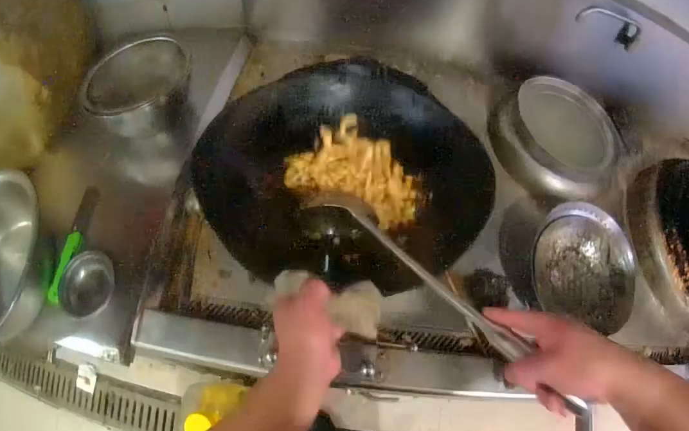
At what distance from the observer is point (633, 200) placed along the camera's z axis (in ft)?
2.751

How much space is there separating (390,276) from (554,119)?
583 mm

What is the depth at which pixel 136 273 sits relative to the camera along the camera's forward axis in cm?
70.1

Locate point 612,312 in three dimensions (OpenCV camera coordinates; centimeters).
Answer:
(57.6, 19.3, 68.9)

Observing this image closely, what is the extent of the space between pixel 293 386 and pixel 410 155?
19.74 inches

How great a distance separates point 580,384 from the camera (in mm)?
275

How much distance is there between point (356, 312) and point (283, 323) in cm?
8.1

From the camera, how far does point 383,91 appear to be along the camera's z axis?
76.6 centimetres

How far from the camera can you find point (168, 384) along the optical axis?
123.9 cm

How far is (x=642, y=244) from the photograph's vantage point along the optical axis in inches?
31.03

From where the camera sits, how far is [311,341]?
14.71 inches

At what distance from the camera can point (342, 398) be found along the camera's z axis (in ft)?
4.299

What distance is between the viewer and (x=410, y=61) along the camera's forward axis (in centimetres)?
106.6

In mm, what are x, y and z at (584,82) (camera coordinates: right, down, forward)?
(625, -376, 869)

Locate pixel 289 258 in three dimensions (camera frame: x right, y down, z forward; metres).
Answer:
(-0.101, 0.078, 0.716)

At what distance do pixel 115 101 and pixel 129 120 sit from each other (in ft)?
0.219
